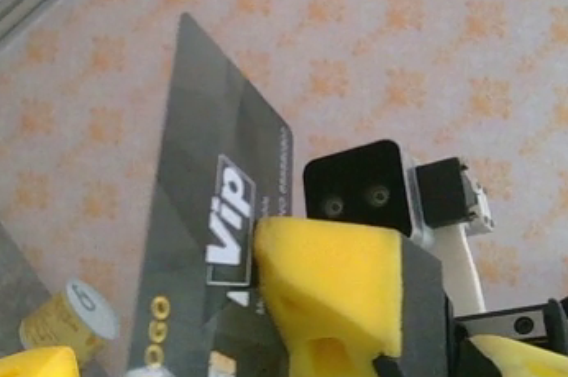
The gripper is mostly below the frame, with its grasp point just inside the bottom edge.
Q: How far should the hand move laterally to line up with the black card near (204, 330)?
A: 1.3 cm to the left
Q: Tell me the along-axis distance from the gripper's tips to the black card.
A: ~2.3 cm
